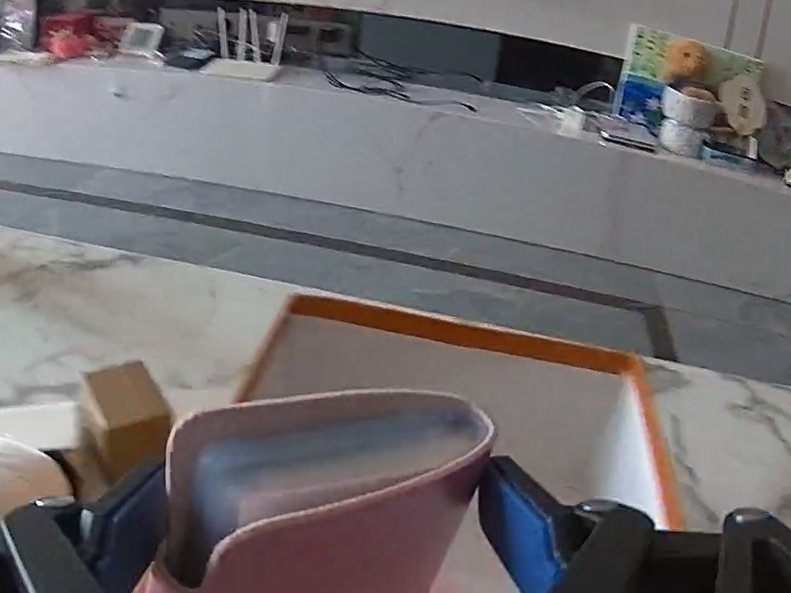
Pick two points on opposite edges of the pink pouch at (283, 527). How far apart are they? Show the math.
Real span: about 5.4 cm
Edges: (165, 544), (469, 501)
Span in the image = sqrt((469 - 165)^2 + (544 - 501)^2) = 307 px
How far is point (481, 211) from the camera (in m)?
1.754
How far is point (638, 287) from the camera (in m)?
1.606
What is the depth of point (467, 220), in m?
1.774
